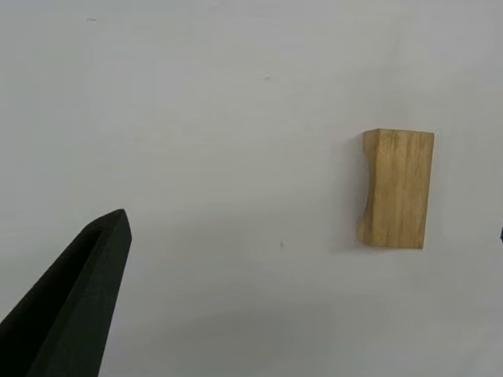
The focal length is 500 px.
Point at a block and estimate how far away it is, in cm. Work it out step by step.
Position in the image: (398, 148)
Opposite edges: (391, 247), (398, 130)
Apparent span = sqrt((398 - 391)^2 + (247 - 130)^2) = 117 px
Physical span: about 5.8 cm
Distance from the camera = focal length * physical span / apparent span = 500 * 5.8 / 117 = 24.8 cm
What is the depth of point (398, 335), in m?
0.294
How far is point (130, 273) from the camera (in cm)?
26.9
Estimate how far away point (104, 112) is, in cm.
25.5
